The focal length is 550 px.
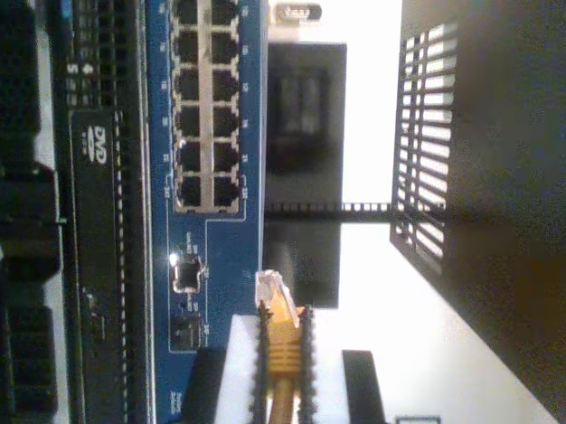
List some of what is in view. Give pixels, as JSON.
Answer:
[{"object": "clear plug", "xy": [268, 286]}, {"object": "cable", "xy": [282, 342]}]

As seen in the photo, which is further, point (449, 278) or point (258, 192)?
point (449, 278)

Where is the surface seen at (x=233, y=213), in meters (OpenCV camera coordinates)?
(-0.020, 0.001, 0.226)

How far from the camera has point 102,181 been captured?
0.210 metres

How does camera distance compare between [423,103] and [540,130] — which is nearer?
[540,130]

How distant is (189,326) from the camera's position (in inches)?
9.15

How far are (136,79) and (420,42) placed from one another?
403mm

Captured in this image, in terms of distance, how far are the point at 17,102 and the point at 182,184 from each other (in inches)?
2.57

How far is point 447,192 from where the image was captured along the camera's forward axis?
1.489 ft

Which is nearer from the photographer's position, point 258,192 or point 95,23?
point 95,23

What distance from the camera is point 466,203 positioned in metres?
0.411

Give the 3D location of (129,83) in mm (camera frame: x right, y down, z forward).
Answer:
(-56, -47, 205)

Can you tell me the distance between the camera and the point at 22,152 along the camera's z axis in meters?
0.203

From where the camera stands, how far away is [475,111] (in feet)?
1.299

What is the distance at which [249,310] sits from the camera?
0.234 meters

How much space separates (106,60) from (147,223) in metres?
0.063

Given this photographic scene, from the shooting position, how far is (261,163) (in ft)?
0.741

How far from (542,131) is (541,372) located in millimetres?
133
